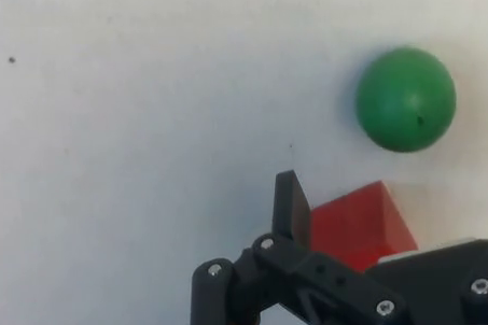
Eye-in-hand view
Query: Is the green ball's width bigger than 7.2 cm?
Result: no
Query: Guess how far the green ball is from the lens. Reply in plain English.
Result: 26.5 cm.
